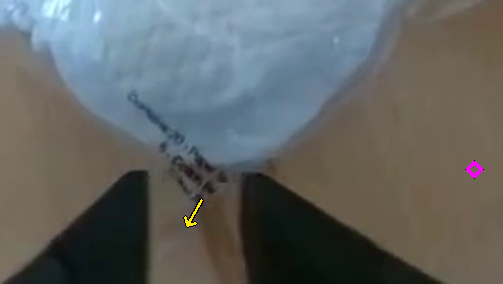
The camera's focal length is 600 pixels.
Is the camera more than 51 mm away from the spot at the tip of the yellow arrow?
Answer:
yes
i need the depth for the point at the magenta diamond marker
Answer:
132 mm
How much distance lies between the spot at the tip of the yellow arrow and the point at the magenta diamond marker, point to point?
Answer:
60 mm
